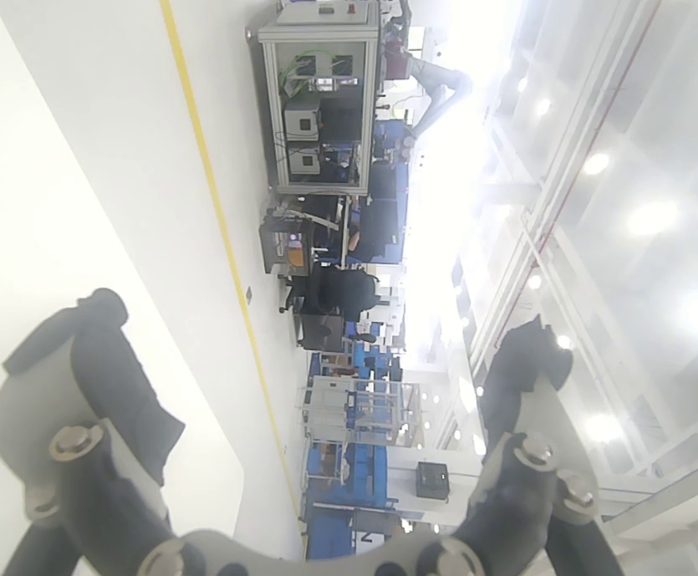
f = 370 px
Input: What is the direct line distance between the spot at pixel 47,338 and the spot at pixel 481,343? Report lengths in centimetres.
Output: about 723.3 centimetres
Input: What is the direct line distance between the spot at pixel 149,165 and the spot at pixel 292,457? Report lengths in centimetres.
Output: about 422.0 centimetres
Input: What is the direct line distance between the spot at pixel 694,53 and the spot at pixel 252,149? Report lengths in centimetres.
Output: about 460.6 centimetres
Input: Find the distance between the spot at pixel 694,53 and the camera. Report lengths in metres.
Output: about 4.257 metres
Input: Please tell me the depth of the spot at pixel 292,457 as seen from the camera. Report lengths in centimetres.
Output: about 471.1 centimetres
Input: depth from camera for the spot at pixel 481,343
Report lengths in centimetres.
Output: about 682.5 centimetres
